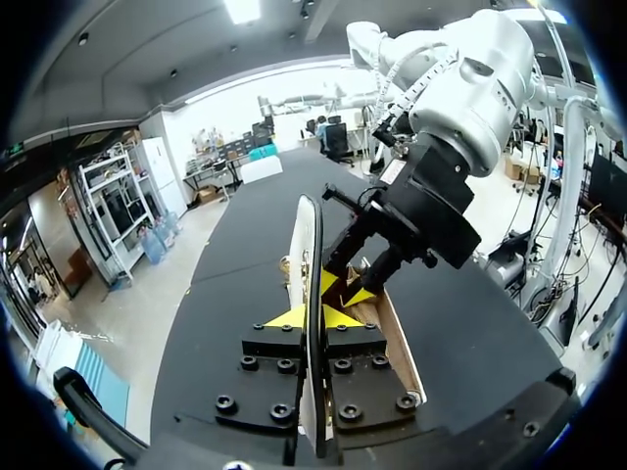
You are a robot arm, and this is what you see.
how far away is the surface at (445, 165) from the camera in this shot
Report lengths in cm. Maybe 13.4 centimeters.
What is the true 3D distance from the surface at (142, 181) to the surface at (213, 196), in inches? About 77.9 inches apart.
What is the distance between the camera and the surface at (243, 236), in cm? That's 69.9 centimeters.
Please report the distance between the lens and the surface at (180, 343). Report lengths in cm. Around 33.3 centimeters.
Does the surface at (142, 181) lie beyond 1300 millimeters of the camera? yep
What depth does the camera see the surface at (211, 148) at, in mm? Maybe 4704 millimeters.
